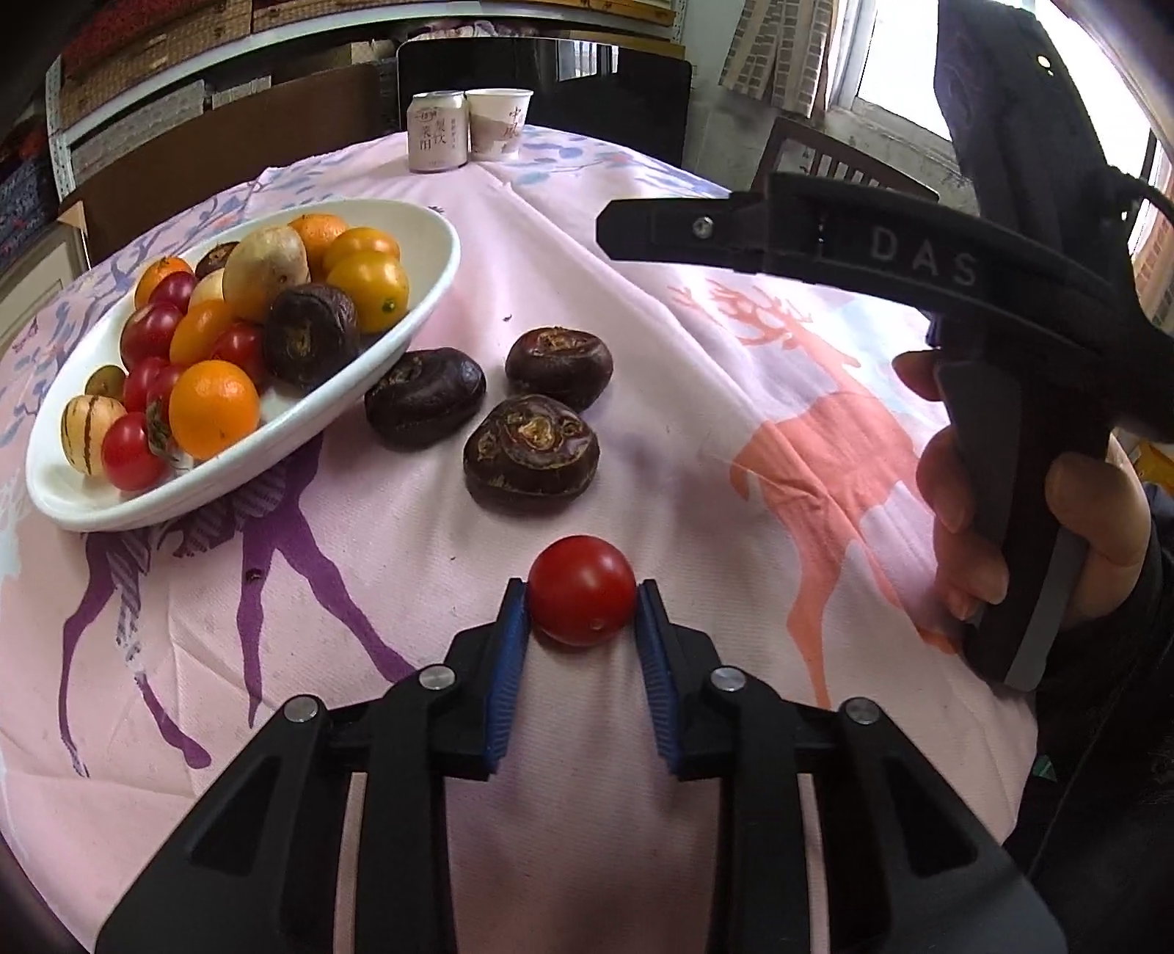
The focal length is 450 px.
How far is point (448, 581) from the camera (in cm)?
12.8
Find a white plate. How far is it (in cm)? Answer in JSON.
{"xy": [438, 253], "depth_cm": 17.9}
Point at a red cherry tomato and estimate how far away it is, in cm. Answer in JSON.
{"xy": [238, 346], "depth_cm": 13.1}
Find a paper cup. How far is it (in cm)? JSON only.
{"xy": [495, 111], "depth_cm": 34.0}
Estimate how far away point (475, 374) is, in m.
0.157
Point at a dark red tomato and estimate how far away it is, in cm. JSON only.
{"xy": [580, 588], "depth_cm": 10.8}
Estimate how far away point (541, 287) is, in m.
0.228
